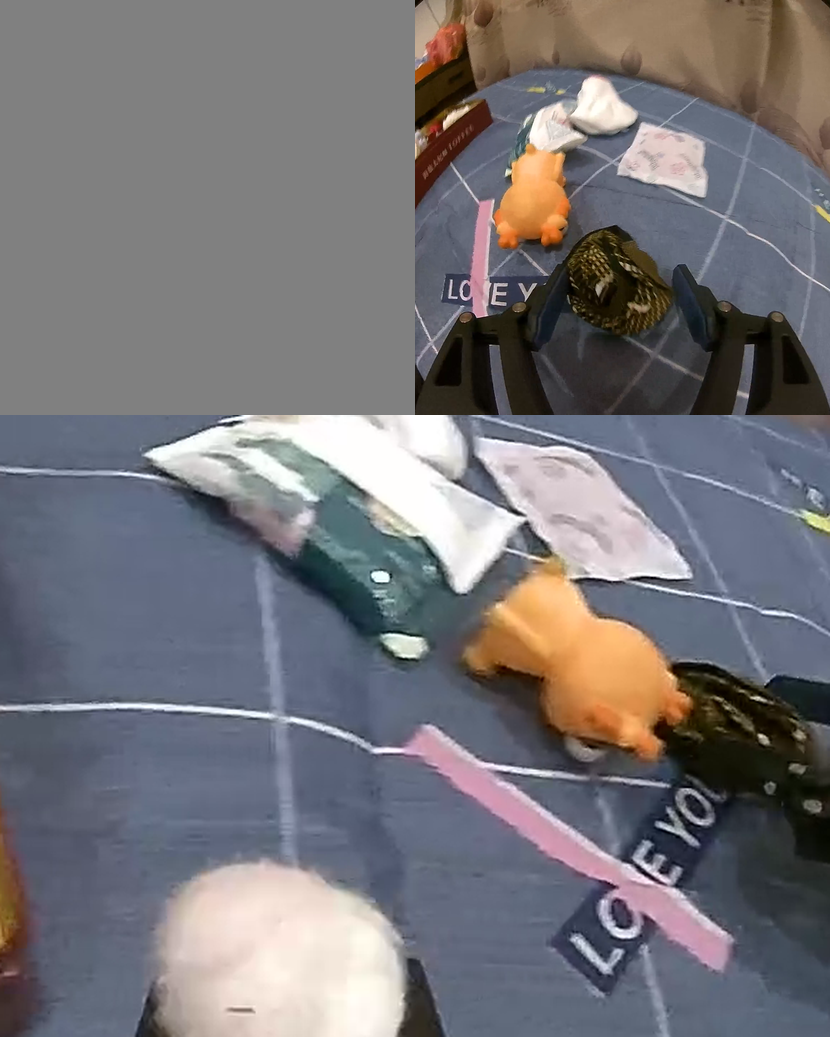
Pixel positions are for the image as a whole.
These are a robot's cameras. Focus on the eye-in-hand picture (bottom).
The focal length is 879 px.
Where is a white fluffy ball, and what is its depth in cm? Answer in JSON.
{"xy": [282, 1019], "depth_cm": 10.3}
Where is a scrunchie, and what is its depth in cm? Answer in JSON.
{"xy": [739, 721], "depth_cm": 31.8}
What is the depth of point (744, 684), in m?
0.329
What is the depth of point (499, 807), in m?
0.287
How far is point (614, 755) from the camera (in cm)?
31.9
